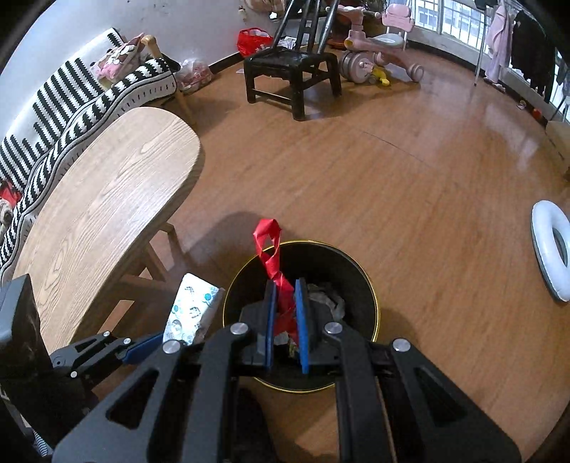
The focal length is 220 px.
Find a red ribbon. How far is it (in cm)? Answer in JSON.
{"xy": [268, 227], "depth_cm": 13.4}
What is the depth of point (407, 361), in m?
0.056
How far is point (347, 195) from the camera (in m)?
0.690
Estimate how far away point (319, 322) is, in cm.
8.2
